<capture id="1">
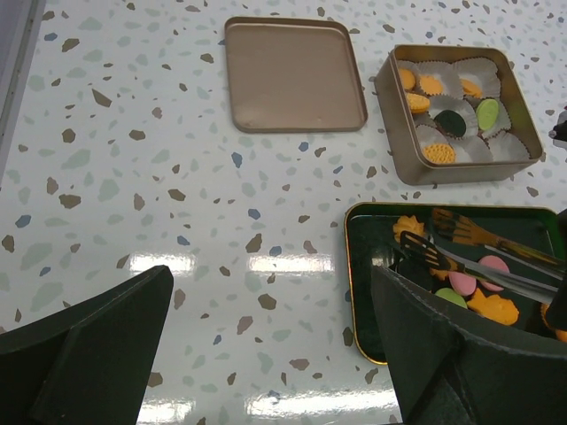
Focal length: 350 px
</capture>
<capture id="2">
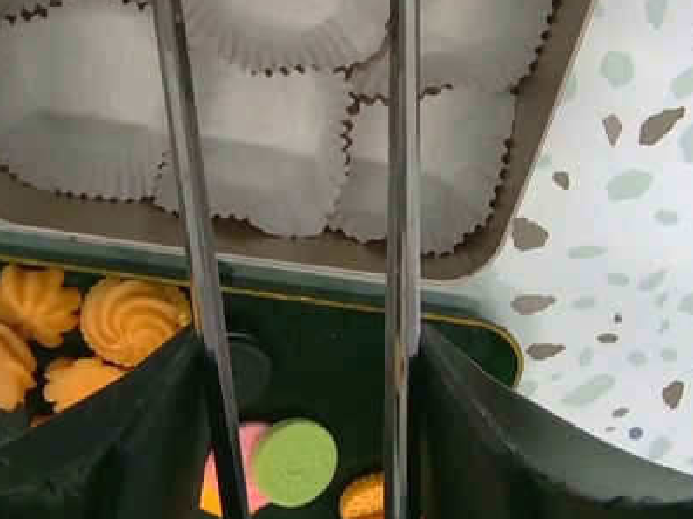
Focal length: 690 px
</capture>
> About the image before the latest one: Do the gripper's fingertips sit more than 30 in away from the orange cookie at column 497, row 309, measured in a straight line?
No.
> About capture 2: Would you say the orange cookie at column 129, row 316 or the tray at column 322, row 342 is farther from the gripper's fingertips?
The tray.
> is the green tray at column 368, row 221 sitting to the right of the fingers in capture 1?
Yes.
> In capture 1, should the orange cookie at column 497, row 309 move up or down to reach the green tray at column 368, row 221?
Up.
